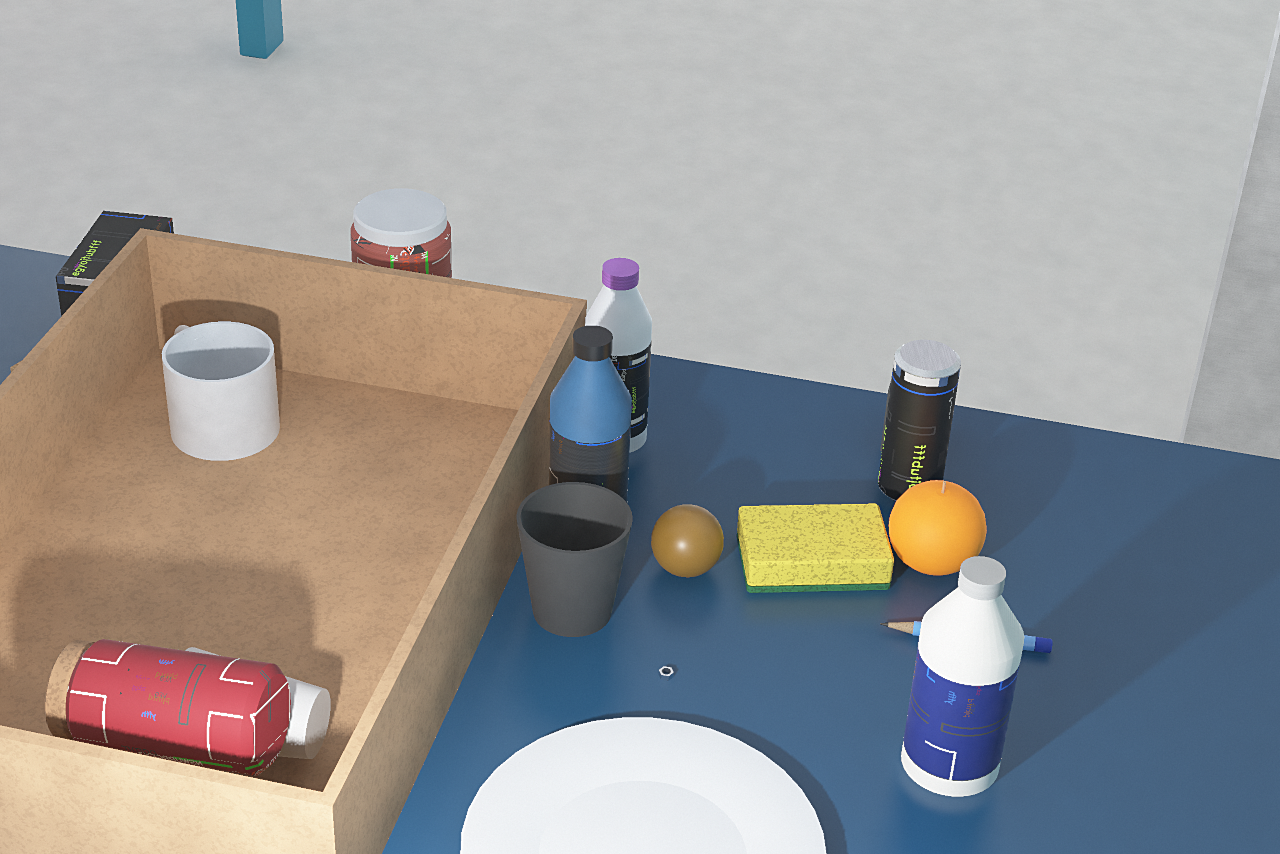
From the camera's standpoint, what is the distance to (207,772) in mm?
1245

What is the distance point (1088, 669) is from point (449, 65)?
8.099 feet

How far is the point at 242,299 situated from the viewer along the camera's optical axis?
1778 mm

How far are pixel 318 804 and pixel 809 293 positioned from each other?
6.617 ft

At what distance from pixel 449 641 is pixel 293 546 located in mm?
227

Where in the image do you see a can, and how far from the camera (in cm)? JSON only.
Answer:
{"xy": [918, 416], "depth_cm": 163.3}

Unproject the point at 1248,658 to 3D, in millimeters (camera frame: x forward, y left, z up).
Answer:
(1549, -461, -175)

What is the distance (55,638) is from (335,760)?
0.822 feet

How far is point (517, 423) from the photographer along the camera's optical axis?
1556mm

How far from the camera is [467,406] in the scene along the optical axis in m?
1.78

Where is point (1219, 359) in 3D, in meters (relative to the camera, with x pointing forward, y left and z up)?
(2.579, -0.731, 0.085)

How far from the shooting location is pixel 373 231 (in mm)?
1742

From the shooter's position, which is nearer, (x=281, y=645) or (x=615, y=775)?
(x=615, y=775)

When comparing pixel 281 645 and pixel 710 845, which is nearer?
pixel 710 845

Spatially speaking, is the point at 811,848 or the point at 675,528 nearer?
the point at 811,848

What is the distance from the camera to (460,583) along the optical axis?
1443mm

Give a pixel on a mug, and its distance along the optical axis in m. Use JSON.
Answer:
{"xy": [225, 404], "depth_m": 1.667}

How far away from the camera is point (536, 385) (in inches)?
62.95

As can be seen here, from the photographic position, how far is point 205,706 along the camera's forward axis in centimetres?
130.0
